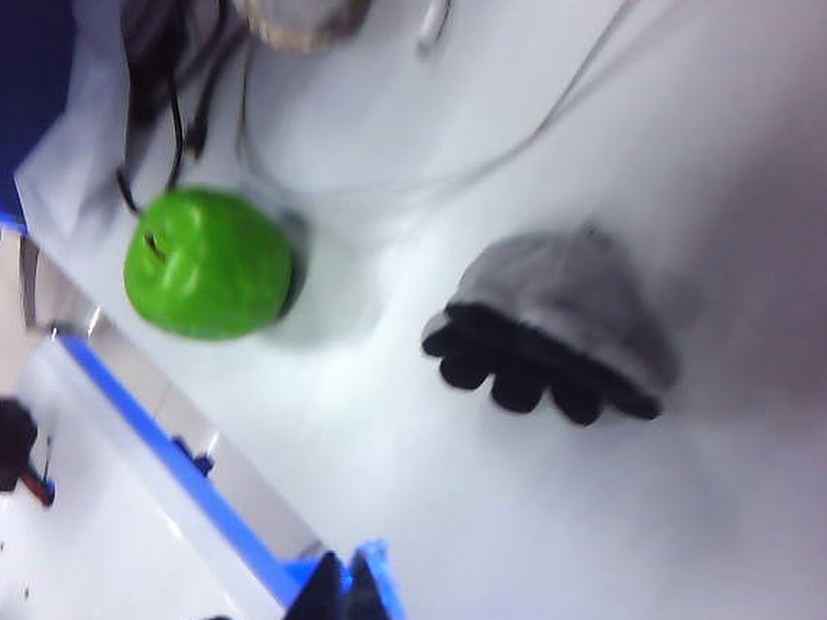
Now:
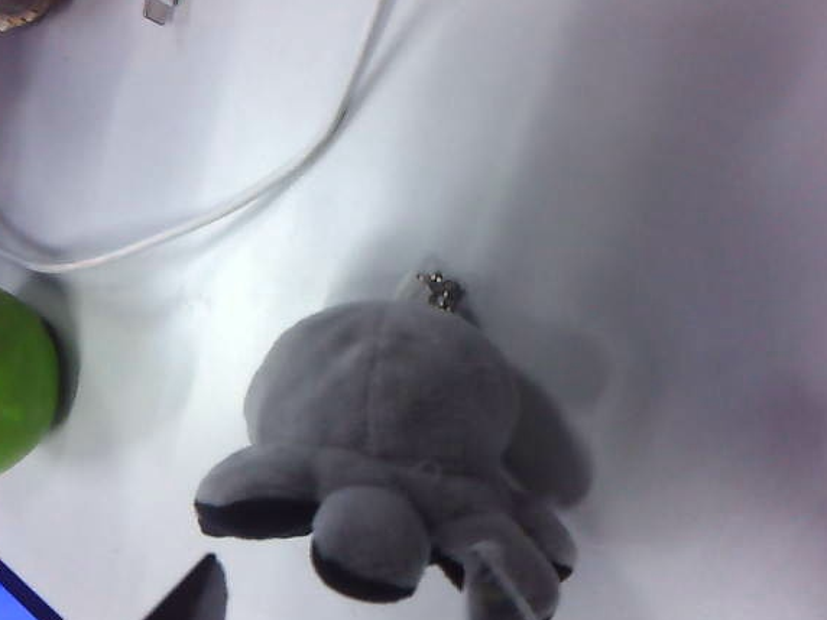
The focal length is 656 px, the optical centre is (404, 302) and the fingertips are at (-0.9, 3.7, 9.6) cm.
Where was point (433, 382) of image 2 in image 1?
[591, 275]
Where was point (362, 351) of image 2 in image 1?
[549, 249]
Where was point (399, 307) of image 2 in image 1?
[571, 237]
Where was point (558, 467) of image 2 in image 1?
[659, 363]
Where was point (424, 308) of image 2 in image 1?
[585, 241]
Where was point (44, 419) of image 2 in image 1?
[278, 308]
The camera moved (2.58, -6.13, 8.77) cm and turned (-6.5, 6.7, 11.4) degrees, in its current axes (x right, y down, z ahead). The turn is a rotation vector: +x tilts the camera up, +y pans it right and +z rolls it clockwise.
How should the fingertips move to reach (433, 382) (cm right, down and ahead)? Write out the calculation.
Match in image 1: (591, 275)
Lens distortion: small
Corrected for the turn = (591, 275) rotated by (6.5, -6.7, -11.4) degrees = (497, 173)
Disparity in y = 173 - 382 = -209 px
Pixels from centre = 173 - 302 = -129 px
Depth = (focal length * move down - pixels from centre * move ahead) / disparity = (656 * (-6.13) - (-129) * 8.77) / (-209) = (-4021.28 - (-1131.33)) / (-209) = -2889.95 / (-209) = 13.8 cm
Right of the camera = (x - centre x) * depth / focal length = (433 - 404) * 13.8 / 656 = 0.6 cm
Down from the camera = (y - centre y) * depth / focal length = (382 - 302) * 13.8 / 656 = 1.7 cm
Offset = (right, down, depth) - fingertips = (0.6, 1.7, 13.8) - (-0.9, 3.7, 9.6) = (1.5, -2.0, 4.2) cm
If I closed now, would that point be between the fingertips? no
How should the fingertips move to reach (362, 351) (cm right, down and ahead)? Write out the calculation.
Match in image 1: (549, 249)
Lens distortion: small
Corrected for the turn = (549, 249) rotated by (6.5, -6.7, -11.4) degrees = (452, 155)
Disparity in y = 155 - 351 = -196 px
Pixels from centre = 155 - 302 = -147 px
Depth = (focal length * move down - pixels from centre * move ahead) / disparity = (656 * (-6.13) - (-147) * 8.77) / (-196) = (-4021.28 - (-1289.19)) / (-196) = -2732.09 / (-196) = 13.9 cm
Right of the camera = (x - centre x) * depth / focal length = (362 - 404) * 13.9 / 656 = -0.9 cm
Down from the camera = (y - centre y) * depth / focal length = (351 - 302) * 13.9 / 656 = 1.0 cm
Offset = (right, down, depth) - fingertips = (-0.9, 1.0, 13.9) - (-0.9, 3.7, 9.6) = (0.0, -2.7, 4.3) cm
If I closed now, would that point be between the fingertips? no
